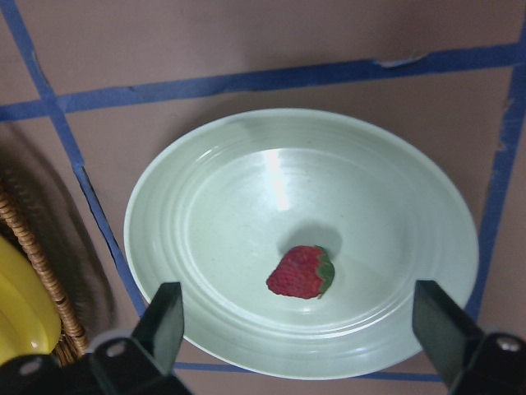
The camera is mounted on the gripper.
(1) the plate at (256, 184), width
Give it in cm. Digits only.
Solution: 19.0
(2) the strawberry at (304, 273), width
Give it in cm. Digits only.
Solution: 3.4
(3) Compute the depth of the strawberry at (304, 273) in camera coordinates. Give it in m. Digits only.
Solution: 0.212
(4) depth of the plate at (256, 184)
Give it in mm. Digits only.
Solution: 210
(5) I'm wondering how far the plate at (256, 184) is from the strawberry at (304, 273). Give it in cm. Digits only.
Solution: 5.5
